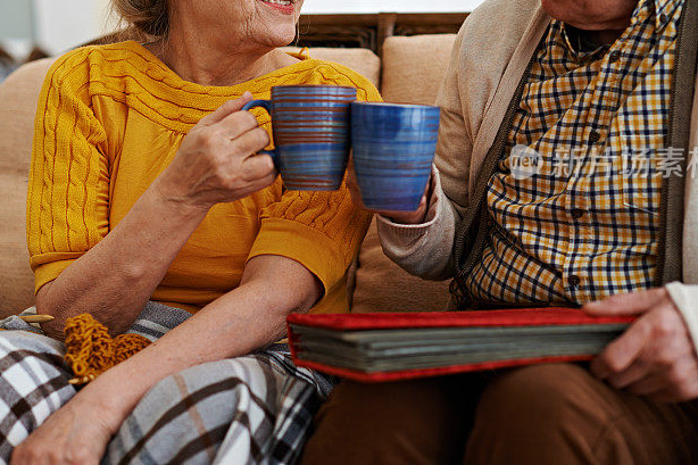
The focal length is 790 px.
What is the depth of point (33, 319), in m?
1.168
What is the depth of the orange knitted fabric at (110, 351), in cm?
106.8
